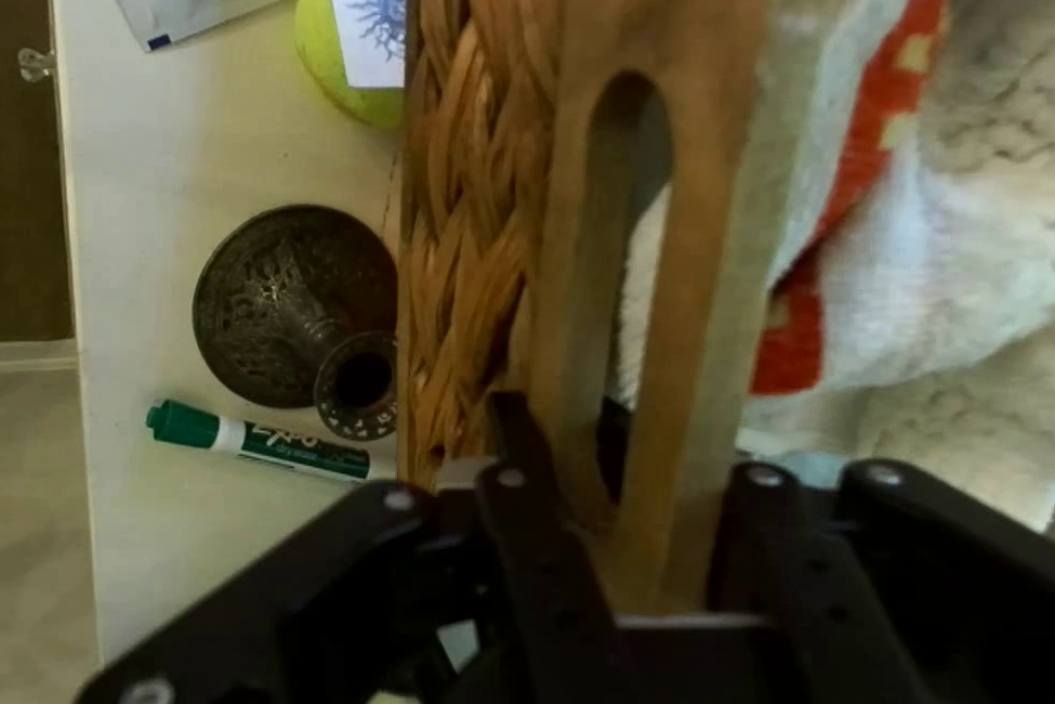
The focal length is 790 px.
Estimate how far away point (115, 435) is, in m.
0.34
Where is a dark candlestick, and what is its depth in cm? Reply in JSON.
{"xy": [293, 305], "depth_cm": 32.3}
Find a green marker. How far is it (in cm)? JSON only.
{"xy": [262, 442], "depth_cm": 35.0}
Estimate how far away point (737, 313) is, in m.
0.10
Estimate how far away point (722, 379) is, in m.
0.10
